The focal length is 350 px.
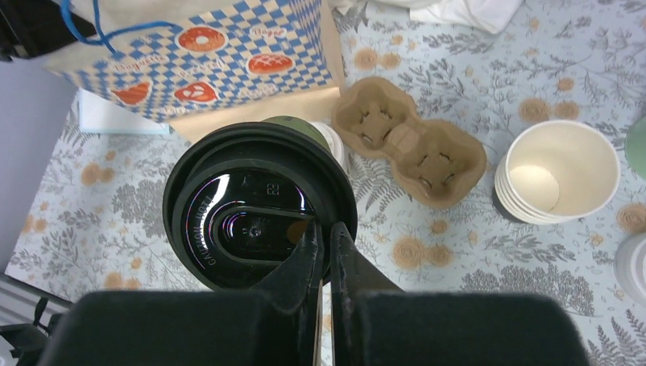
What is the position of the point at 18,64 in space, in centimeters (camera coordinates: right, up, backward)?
(-58.4, 22.7, -67.5)

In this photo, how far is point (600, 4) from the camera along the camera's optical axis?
1.600ft

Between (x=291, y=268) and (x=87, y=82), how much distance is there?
0.423 m

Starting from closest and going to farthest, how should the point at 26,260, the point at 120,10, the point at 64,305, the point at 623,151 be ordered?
the point at 120,10, the point at 623,151, the point at 64,305, the point at 26,260

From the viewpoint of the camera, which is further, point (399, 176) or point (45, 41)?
point (399, 176)

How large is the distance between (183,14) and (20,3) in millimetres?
148

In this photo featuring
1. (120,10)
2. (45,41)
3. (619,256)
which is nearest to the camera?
(120,10)

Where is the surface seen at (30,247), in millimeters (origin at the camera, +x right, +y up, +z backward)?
(-568, -126, -678)

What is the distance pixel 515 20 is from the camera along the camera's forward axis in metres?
0.516

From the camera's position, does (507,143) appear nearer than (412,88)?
Yes

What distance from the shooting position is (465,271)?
1.509ft

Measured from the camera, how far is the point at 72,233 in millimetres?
658

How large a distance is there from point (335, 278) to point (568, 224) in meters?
0.471

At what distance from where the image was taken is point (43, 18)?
0.337 meters

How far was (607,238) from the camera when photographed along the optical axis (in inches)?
16.67

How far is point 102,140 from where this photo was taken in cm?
68.9

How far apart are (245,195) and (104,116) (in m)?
0.672

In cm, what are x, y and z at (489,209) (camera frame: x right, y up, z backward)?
(22.7, -3.6, -46.9)

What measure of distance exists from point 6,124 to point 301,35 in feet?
2.191

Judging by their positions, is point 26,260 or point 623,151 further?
point 26,260

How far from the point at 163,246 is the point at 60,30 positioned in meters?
0.359

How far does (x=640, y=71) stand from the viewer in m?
0.454

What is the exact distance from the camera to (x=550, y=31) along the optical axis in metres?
0.499
